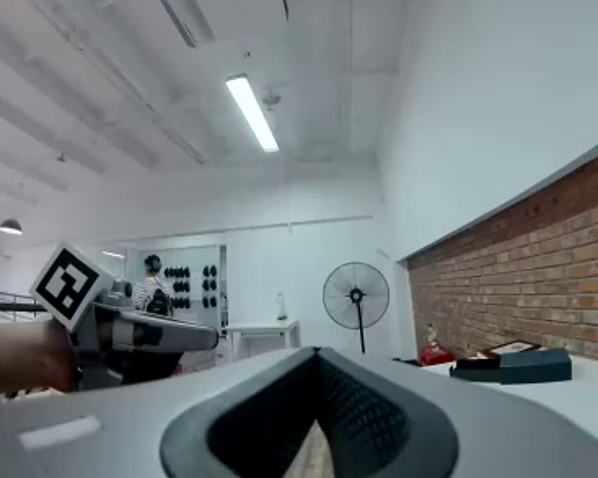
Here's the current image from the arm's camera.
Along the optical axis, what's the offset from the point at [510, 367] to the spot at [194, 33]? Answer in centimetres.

~75 centimeters

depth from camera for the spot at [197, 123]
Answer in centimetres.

~304 centimeters

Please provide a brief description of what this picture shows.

The picture shows a bright white room with a brick-faced section of wall, a standing fan, a person in the background, and a handheld device bearing a black-and-white marker, viewed from behind a dark gripper.

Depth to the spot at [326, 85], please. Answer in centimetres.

~231 centimeters

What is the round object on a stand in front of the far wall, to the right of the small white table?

A standing fan

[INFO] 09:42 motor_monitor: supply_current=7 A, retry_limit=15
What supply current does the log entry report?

The log entry reports a supply current of 7 A.

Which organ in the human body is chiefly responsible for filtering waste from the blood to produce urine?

The kidney is chiefly responsible for filtering waste from the blood to produce urine.

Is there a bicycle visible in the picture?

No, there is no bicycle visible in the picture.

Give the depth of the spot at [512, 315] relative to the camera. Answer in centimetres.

~100 centimeters

